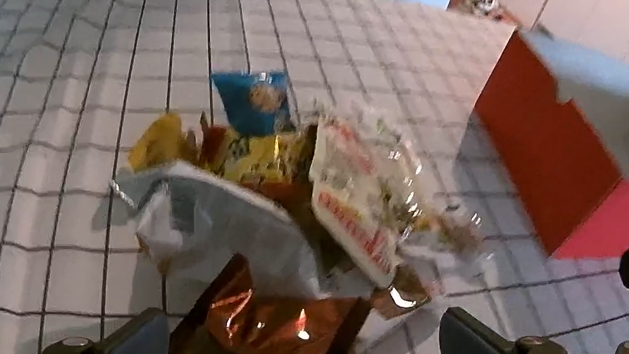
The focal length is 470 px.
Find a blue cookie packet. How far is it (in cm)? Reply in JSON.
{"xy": [255, 100], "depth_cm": 34.9}
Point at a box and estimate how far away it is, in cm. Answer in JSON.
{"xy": [609, 166], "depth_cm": 30.5}
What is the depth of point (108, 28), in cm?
44.4
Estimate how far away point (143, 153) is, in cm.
32.1
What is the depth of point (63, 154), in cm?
32.4
